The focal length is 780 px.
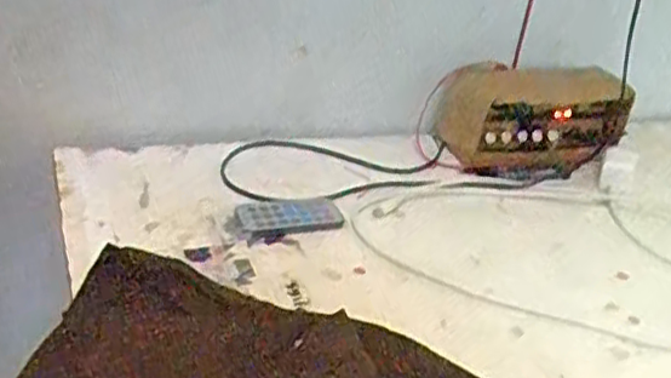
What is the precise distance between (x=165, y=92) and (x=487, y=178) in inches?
11.98

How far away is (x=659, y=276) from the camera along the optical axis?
0.631 metres

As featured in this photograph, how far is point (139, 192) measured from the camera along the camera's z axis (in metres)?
0.633

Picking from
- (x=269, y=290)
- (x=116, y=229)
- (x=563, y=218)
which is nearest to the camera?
(x=269, y=290)

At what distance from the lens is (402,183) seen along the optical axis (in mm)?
701

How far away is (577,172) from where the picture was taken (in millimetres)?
752

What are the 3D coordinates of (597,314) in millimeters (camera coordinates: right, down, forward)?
(197, 94, 587)

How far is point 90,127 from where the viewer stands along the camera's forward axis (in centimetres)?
65.2

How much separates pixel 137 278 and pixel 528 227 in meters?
0.343

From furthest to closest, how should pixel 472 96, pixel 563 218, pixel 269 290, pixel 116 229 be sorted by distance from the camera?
1. pixel 472 96
2. pixel 563 218
3. pixel 116 229
4. pixel 269 290

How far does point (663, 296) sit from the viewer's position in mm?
612

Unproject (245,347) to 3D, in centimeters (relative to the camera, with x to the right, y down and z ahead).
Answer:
(-5.3, 9.3, 46.2)

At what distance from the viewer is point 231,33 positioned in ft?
2.166

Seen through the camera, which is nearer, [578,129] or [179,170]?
[179,170]

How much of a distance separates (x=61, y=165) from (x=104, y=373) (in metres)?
0.235

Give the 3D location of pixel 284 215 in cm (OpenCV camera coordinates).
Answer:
(-4.1, 2.1, 62.8)

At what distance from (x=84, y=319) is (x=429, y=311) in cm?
23.4

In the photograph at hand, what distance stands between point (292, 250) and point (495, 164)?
0.251 metres

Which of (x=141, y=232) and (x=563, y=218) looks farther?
(x=563, y=218)

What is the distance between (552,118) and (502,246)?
19.5 centimetres

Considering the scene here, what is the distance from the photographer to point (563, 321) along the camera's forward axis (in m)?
0.575

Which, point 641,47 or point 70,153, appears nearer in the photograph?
point 70,153

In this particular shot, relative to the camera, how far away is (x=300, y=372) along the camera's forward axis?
18.13 inches
